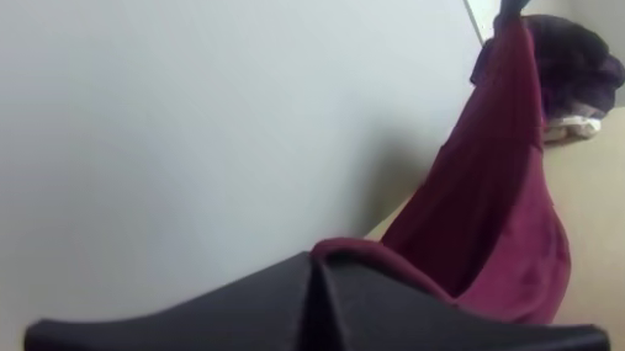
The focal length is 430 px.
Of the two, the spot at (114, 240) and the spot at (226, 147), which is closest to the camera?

the spot at (114, 240)

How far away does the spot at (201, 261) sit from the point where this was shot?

about 27.2in

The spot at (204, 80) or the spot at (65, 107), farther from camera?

the spot at (204, 80)

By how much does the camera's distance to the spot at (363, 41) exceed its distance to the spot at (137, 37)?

about 11.1in

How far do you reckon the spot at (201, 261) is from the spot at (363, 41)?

about 22.7in

